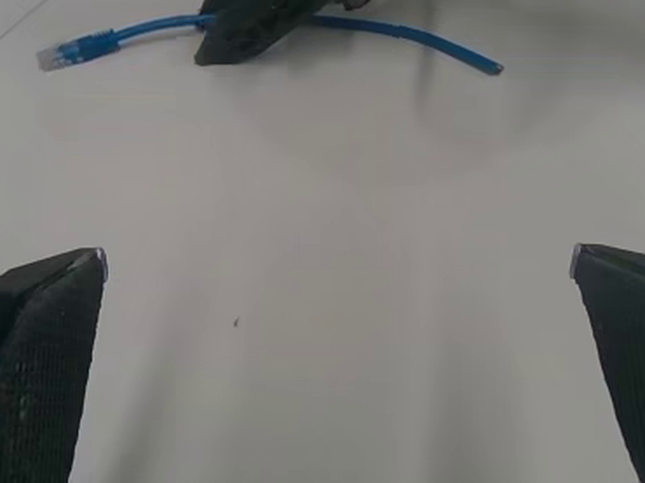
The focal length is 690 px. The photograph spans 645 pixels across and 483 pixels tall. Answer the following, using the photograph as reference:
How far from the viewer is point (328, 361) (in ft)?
0.685

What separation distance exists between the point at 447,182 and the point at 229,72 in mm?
127

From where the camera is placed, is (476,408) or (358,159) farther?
(358,159)

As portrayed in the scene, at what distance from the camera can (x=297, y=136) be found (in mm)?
290

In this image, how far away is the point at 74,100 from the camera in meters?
0.318

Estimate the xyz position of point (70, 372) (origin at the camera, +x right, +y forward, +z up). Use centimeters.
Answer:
(-3.2, 8.7, -1.7)

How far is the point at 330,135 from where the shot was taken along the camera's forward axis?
0.952 ft

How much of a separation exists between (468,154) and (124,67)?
0.578 feet

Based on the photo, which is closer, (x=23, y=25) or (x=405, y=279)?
(x=405, y=279)

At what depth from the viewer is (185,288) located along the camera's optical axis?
0.230m

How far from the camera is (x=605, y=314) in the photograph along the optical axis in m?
0.096

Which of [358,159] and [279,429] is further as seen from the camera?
[358,159]

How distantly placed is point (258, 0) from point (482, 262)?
0.162m

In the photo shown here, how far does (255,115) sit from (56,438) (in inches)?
9.23

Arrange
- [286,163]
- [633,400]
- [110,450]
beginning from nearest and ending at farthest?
[633,400] < [110,450] < [286,163]

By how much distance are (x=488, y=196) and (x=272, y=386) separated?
113mm

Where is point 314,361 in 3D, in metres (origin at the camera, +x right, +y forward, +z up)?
(-0.003, 0.209, -0.036)

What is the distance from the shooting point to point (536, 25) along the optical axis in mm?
352

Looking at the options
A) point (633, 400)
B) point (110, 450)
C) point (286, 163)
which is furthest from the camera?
point (286, 163)

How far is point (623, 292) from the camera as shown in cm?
9.1

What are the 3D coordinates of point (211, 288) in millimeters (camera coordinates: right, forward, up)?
(-37, 230, -16)

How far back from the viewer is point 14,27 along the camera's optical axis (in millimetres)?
378

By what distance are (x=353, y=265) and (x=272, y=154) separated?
7.0cm
